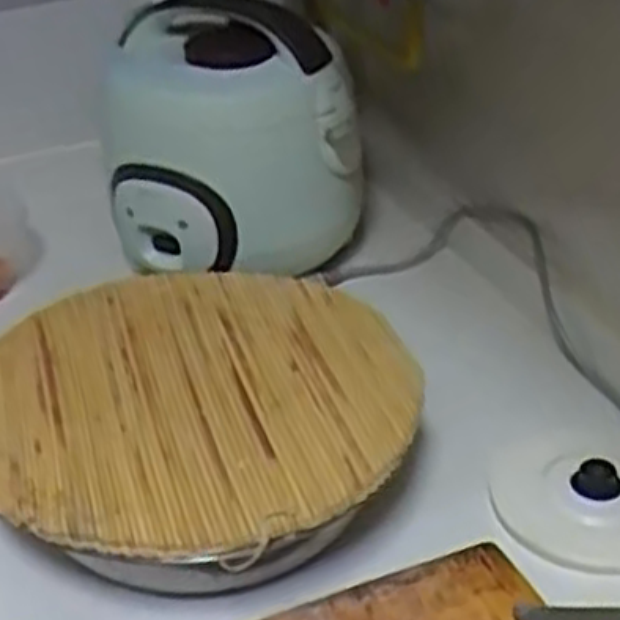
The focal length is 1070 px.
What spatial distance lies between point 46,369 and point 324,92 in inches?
14.08

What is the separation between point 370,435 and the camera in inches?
28.31

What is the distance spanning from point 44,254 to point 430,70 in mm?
448

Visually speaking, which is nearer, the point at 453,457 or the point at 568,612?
the point at 568,612

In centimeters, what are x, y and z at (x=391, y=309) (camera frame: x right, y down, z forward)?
(8.4, 0.0, 111.7)

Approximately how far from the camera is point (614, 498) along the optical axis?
2.569 ft

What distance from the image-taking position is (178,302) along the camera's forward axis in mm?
879

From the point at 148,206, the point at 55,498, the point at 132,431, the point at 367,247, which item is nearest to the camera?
the point at 55,498

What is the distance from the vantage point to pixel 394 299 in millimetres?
1121

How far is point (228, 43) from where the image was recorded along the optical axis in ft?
3.245

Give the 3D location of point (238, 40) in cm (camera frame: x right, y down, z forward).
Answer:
(-6.5, -24.3, 99.1)

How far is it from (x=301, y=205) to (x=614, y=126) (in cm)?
32.6

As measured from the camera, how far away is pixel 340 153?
101.2 cm

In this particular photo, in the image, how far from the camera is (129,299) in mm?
889

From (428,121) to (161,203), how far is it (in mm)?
267

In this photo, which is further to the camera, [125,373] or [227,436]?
[125,373]

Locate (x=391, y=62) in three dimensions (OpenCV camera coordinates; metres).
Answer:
(0.071, -0.218, 0.969)

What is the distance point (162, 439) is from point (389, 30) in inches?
16.92

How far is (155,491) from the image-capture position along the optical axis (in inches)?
27.79

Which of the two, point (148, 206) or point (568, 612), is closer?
point (568, 612)

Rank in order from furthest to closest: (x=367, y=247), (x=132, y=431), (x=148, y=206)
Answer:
(x=367, y=247) > (x=148, y=206) > (x=132, y=431)

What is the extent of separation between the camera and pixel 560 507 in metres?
0.784

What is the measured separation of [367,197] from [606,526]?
44.1cm
